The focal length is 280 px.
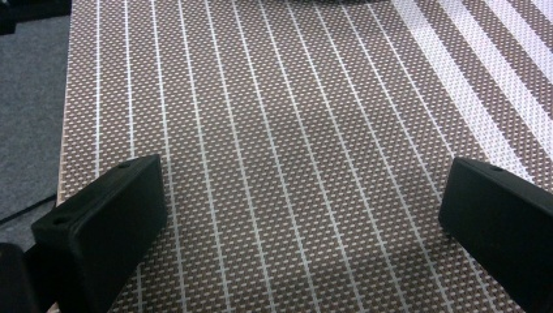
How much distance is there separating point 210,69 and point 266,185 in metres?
0.058

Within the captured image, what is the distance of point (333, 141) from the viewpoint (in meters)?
0.107

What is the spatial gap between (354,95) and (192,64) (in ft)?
0.230

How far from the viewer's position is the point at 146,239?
7.5 cm

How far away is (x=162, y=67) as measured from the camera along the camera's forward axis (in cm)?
12.1

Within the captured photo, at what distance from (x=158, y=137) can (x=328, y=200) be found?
0.067m

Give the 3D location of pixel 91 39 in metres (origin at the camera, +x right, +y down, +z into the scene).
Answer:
(-0.084, -0.054, 0.128)

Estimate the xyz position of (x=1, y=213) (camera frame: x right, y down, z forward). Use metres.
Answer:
(-0.687, 0.141, 0.705)

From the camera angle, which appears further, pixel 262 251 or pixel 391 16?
pixel 391 16

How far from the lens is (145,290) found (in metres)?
0.086

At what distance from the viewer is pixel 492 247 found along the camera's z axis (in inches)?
2.68

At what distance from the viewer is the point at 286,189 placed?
9.9 centimetres

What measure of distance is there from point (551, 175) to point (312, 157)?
0.284 ft

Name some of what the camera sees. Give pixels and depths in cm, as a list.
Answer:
- striped mat (274,131): 10.9 cm

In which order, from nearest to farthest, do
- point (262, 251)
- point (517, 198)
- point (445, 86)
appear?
point (517, 198) → point (262, 251) → point (445, 86)

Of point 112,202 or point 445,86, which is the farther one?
point 445,86

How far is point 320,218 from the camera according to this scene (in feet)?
0.312

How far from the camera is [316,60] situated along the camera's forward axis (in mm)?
124
